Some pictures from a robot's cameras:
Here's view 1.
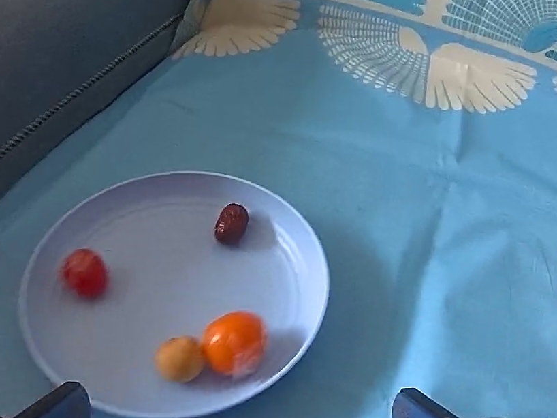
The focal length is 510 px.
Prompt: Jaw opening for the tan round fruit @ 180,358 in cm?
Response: 2.9 centimeters

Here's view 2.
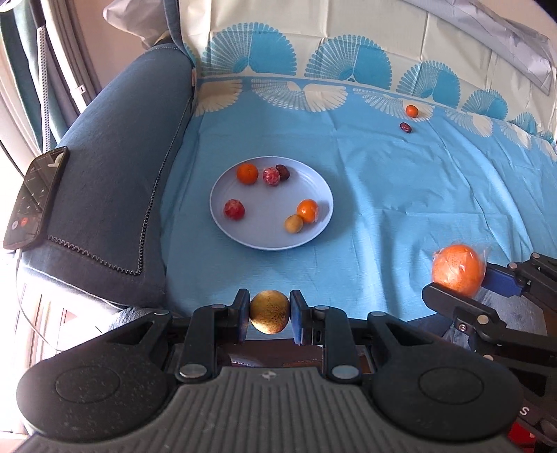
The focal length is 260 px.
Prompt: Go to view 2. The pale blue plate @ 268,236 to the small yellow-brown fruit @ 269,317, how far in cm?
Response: 26.6 centimeters

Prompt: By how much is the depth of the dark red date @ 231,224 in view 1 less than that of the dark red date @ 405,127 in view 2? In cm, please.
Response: 21.0 centimeters

